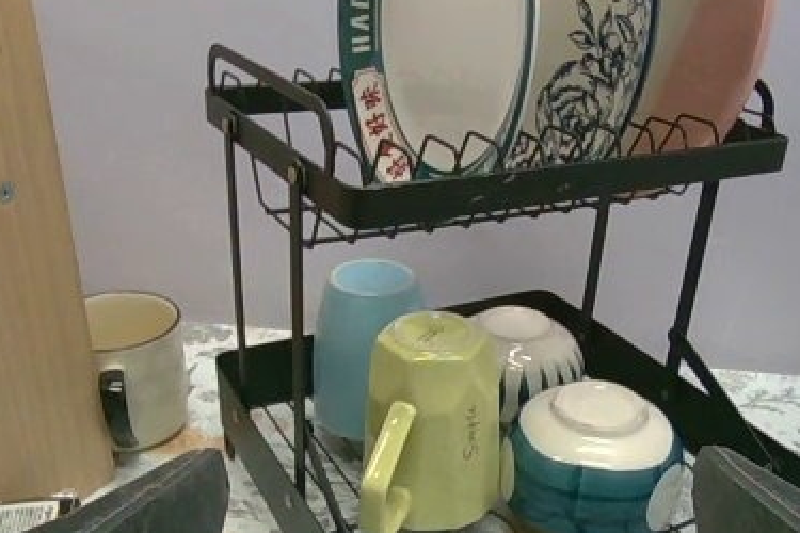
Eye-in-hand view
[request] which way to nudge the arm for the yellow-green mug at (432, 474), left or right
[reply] left
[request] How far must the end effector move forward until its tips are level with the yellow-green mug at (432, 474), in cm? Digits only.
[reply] 17.2
